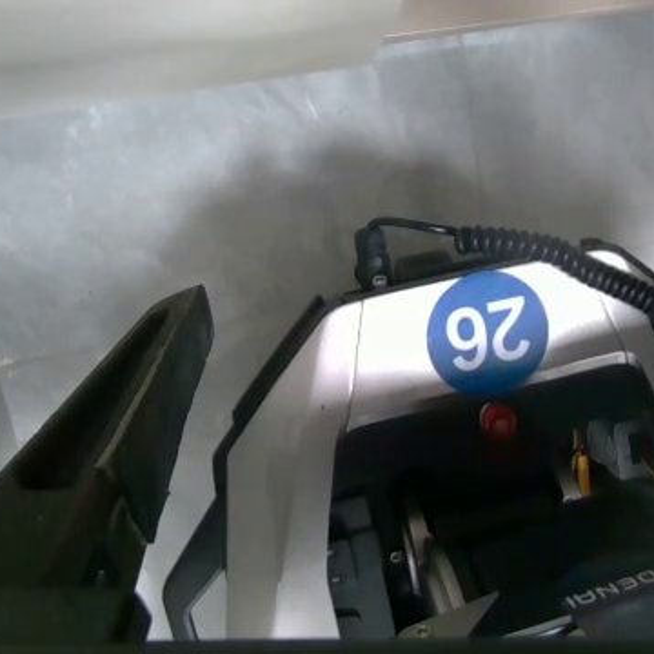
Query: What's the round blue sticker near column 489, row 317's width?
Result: Roughly 10 centimeters.
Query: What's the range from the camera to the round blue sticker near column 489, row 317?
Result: Roughly 46 centimeters.
